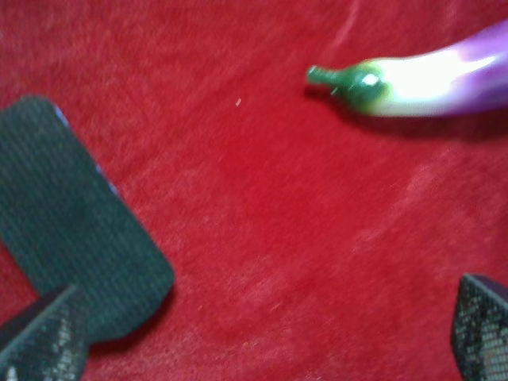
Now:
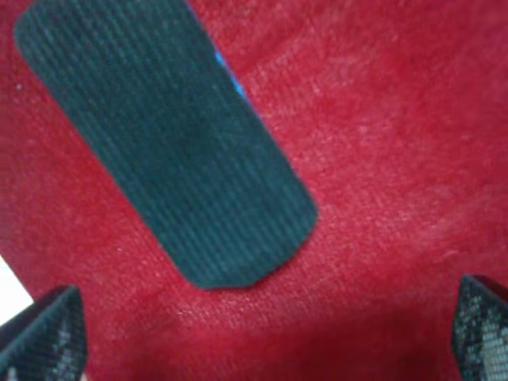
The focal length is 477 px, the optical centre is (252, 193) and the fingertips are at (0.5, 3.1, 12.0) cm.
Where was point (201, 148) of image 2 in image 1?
[84, 226]
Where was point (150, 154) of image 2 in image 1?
[45, 232]
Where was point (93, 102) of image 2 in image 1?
[3, 198]
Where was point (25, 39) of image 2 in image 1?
out of view
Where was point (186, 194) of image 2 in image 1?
[72, 261]
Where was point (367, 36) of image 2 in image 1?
[202, 158]
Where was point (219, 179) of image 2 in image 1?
[98, 248]
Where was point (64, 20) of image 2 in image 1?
out of view
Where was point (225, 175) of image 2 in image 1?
[102, 244]
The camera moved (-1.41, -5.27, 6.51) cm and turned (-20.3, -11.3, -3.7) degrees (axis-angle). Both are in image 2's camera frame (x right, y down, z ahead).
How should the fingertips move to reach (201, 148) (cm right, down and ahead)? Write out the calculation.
Match in image 1: (84, 226)
Lens distortion: small
Without the rotation = (84, 226) rotated by (20.3, 11.3, 3.7) degrees = (184, 47)
Parallax in y = 47 - 148 = -101 px
Pixels from centre = 47 - 193 = -146 px
Depth = (focal length · move down - pixels from centre · move ahead) / parallax = (477 · (-5.27) - (-146) · 6.51) / (-101) = (-2513.79 - (-950.46)) / (-101) = -1563.33 / (-101) = 15.5 cm
Right of the camera = (x - centre x) · depth / focal length = (201 - 252) · 15.5 / 477 = -1.7 cm
Down from the camera = (y - centre y) · depth / focal length = (148 - 193) · 15.5 / 477 = -1.5 cm
From the fingertips = (right, down, depth) - fingertips = (-1.7, -1.5, 15.5) - (0.5, 3.1, 12.0) = (-2.2, -4.6, 3.5) cm
Would the fingertips close on that exact spot? no
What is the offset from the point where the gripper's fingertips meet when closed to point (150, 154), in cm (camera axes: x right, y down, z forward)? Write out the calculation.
Match in image 1: (45, 232)
Lens distortion: small
Without the rotation = (45, 232) rotated by (20.3, 11.3, 3.7) degrees = (148, 52)
Parallax in y = 52 - 154 = -102 px
Pixels from centre = 52 - 193 = -141 px
Depth = (focal length · move down - pixels from centre · move ahead) / parallax = (477 · (-5.27) - (-141) · 6.51) / (-102) = (-2513.79 - (-917.91)) / (-102) = -1595.88 / (-102) = 15.6 cm
Right of the camera = (x - centre x) · depth / focal length = (150 - 252) · 15.6 / 477 = -3.3 cm
Down from the camera = (y - centre y) · depth / focal length = (154 - 193) · 15.6 / 477 = -1.3 cm
From the fingertips = (right, down, depth) - fingertips = (-3.3, -1.3, 15.6) - (0.5, 3.1, 12.0) = (-3.8, -4.4, 3.6) cm
Would the fingertips close on that exact spot? no
